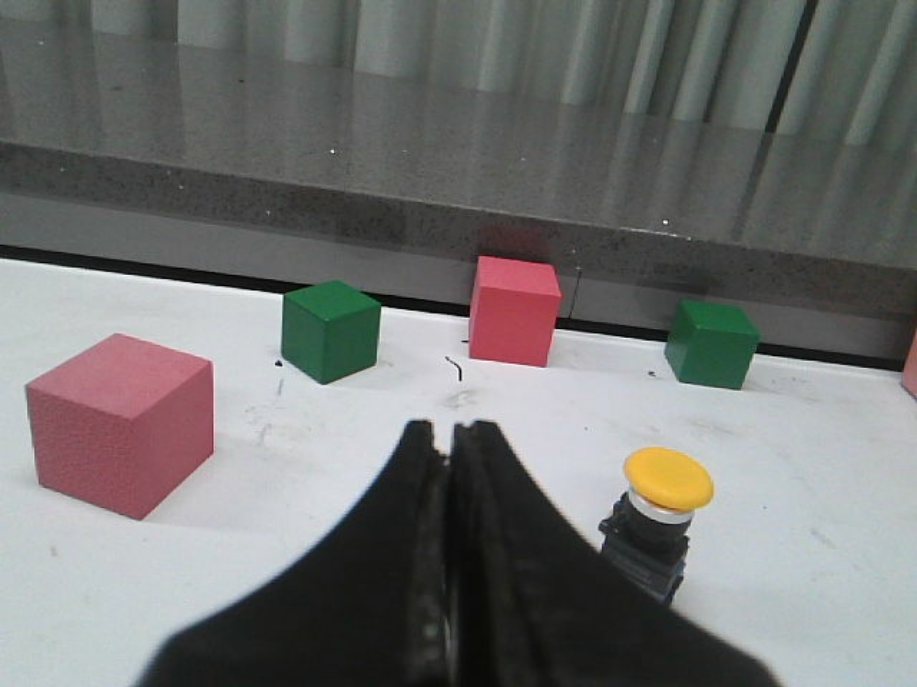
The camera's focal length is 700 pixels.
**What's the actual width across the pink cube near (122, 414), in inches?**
3.7 in

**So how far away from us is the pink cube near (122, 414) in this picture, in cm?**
31.7 cm

